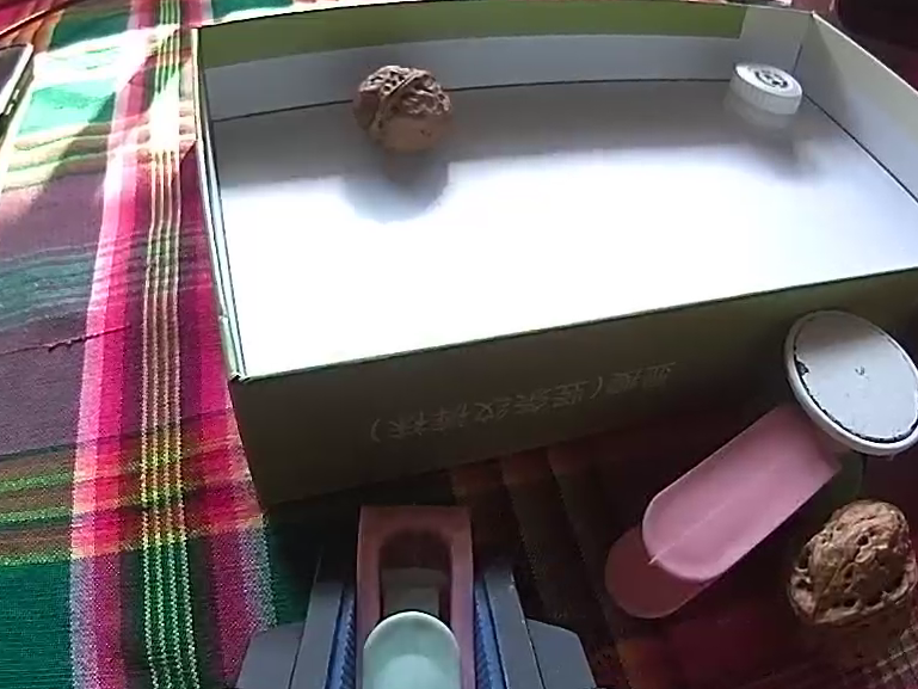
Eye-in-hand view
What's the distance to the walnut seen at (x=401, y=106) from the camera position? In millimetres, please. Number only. 193
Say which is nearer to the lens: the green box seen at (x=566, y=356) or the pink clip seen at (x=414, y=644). pink clip
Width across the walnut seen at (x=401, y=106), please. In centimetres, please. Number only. 2.7
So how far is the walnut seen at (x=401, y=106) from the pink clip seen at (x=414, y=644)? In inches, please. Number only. 5.7
